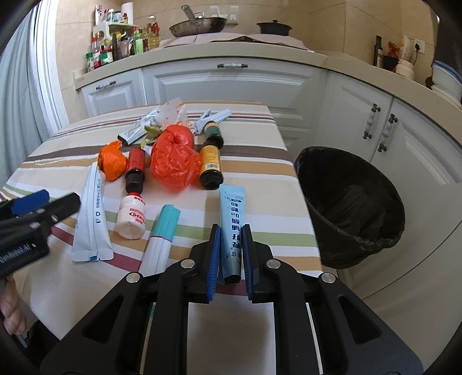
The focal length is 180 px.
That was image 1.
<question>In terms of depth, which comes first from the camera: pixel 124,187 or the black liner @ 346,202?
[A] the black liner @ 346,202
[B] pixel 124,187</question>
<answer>[B]</answer>
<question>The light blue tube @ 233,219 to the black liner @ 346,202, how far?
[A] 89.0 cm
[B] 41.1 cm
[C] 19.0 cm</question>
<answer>[B]</answer>
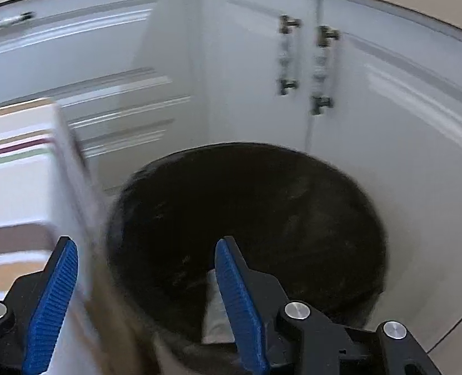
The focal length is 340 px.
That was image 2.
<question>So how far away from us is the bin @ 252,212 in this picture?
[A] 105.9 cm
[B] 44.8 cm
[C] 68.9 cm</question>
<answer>[B]</answer>
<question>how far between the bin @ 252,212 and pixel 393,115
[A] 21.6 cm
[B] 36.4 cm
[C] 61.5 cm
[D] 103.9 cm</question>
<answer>[A]</answer>
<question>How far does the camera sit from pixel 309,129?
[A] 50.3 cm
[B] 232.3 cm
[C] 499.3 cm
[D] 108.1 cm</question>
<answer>[A]</answer>
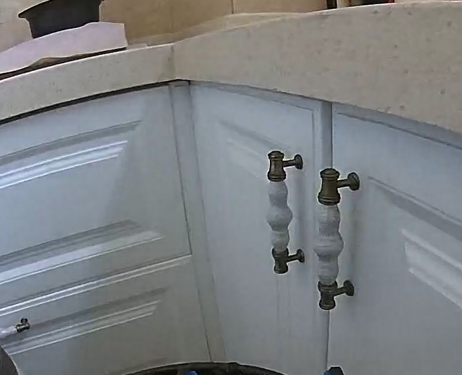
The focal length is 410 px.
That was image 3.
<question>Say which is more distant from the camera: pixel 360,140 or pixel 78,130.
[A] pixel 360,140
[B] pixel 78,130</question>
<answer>[B]</answer>
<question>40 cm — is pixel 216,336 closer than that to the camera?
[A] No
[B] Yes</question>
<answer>[A]</answer>
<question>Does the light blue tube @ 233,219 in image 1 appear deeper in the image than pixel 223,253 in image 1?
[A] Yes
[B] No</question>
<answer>[A]</answer>
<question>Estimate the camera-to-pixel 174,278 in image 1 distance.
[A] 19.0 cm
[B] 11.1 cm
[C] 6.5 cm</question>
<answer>[C]</answer>
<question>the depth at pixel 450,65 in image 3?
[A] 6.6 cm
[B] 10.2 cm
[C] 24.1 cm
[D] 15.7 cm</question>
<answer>[D]</answer>
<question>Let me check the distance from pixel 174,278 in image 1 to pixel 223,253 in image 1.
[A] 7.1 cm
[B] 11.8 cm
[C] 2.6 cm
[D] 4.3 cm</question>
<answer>[D]</answer>
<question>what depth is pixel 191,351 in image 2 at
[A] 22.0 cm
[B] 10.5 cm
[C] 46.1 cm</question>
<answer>[A]</answer>
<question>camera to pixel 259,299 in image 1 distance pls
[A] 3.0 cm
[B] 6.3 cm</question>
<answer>[B]</answer>
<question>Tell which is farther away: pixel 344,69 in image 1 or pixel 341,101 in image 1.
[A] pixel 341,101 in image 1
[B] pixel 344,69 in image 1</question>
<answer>[A]</answer>
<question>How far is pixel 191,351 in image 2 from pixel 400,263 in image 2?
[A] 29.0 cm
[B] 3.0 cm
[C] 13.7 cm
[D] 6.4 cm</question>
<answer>[A]</answer>
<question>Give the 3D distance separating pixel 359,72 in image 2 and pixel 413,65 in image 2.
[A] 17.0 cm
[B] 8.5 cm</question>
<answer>[B]</answer>
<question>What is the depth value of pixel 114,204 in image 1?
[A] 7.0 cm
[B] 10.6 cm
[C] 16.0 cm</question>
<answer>[C]</answer>
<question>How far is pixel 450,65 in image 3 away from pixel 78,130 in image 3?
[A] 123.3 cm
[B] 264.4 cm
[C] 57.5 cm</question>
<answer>[C]</answer>
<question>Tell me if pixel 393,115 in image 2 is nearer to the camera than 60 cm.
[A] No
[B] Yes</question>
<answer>[B]</answer>
